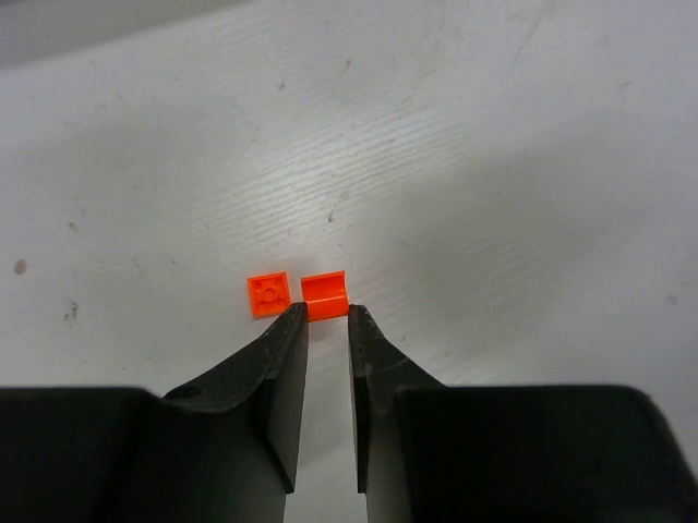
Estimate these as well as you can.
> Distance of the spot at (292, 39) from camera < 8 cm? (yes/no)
no
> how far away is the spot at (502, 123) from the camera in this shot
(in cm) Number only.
20.2
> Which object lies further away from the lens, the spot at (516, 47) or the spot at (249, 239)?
spot at (516, 47)
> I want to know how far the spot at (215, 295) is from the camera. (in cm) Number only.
17.4
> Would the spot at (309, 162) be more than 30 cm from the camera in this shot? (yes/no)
no
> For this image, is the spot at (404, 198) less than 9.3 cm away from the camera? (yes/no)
no
